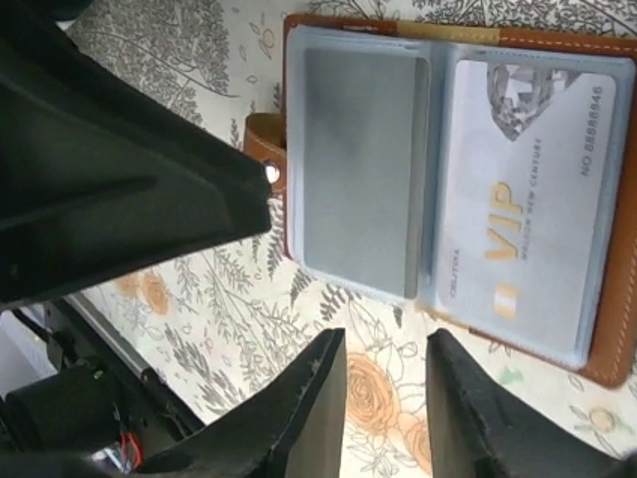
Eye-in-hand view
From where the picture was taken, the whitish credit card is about 19.2 cm away.
